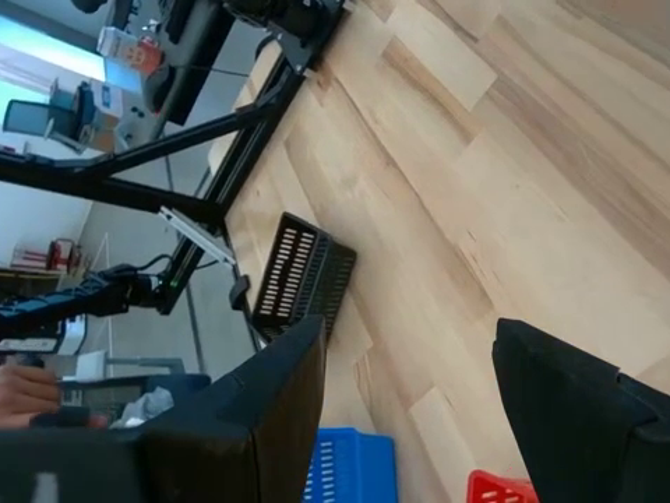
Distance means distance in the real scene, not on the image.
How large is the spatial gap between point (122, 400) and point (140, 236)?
2263mm

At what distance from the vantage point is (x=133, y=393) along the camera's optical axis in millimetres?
1755

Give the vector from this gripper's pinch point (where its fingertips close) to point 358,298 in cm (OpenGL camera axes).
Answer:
(0.7, -3.4, -41.0)

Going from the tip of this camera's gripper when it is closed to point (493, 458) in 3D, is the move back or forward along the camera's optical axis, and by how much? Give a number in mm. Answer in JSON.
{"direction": "forward", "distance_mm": 245}

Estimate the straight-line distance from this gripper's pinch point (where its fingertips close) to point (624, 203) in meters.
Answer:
0.28

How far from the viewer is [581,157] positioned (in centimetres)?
33.4

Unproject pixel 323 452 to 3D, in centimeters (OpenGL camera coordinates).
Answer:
(-1.2, -21.8, -49.1)

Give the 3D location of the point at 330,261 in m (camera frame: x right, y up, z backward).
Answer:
(-0.004, -0.011, -0.501)

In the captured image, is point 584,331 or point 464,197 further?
point 464,197

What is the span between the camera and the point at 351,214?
1.809 ft

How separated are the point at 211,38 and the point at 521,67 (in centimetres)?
74.0

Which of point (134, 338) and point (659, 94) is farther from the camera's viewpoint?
point (134, 338)

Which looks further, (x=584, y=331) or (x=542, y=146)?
(x=542, y=146)

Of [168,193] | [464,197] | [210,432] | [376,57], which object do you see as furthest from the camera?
[168,193]

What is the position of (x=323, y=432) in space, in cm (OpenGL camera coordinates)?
(-1.1, -17.8, -44.5)

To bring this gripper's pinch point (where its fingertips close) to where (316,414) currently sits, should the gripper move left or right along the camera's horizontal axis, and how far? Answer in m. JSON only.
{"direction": "left", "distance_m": 0.024}

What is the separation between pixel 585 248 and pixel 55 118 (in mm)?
5523

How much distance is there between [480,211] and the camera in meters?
0.40

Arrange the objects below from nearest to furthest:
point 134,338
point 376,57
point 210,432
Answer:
1. point 210,432
2. point 376,57
3. point 134,338

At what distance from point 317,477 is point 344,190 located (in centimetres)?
33.1

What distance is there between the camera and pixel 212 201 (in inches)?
32.65

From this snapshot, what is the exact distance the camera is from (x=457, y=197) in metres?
0.43

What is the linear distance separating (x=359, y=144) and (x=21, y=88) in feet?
18.07

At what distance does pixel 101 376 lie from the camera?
5.397 feet

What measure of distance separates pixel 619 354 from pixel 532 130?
0.19 meters

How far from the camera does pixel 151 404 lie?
161.3 cm

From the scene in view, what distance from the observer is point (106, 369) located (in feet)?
5.57
